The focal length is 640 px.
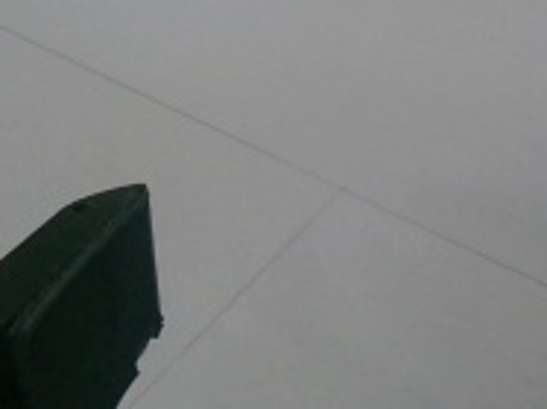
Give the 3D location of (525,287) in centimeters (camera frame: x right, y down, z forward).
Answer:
(6.9, 2.3, 16.8)

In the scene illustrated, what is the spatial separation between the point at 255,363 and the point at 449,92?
12.2 cm

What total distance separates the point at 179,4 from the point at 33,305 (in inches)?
10.56

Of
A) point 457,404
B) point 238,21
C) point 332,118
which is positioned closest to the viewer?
point 457,404

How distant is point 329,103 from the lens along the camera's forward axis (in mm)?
239

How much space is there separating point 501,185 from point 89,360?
0.493 ft

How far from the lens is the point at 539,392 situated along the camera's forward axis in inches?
5.82

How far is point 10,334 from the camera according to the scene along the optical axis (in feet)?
0.212

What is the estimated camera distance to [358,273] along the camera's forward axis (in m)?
0.184

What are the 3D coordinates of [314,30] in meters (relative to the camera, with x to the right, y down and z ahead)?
(0.018, -0.075, 0.273)

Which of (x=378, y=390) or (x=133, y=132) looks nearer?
(x=378, y=390)

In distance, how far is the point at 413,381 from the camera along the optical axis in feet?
0.520

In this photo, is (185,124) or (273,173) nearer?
(273,173)

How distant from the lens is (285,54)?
0.874ft

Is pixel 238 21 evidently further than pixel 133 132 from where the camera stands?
Yes

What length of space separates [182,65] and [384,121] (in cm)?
9.8

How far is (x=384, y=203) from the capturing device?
0.200 m

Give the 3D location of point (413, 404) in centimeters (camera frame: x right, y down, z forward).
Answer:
(3.5, 4.9, 15.4)

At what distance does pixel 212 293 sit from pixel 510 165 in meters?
0.102

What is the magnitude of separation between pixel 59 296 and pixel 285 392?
105mm

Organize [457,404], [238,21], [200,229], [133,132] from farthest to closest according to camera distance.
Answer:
[238,21] → [133,132] → [200,229] → [457,404]

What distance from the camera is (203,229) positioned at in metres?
0.211

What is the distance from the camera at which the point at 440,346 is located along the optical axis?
0.535 feet
